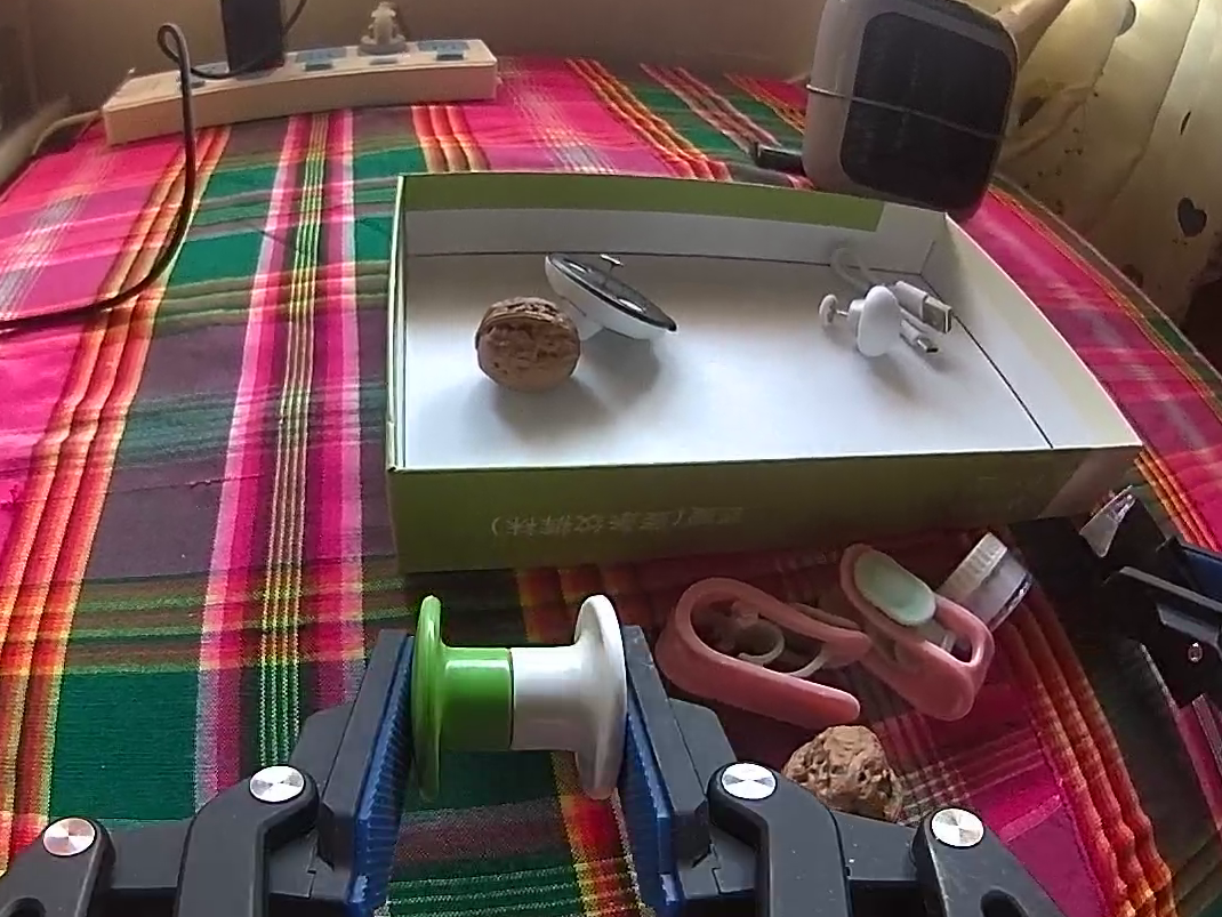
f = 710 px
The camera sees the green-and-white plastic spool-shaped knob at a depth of 10.0 centimetres.
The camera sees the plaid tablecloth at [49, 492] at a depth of 17.5 centimetres.
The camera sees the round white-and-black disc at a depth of 20.3 centimetres.
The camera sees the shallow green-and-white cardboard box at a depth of 15.2 centimetres.
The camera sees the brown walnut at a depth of 19.3 centimetres.
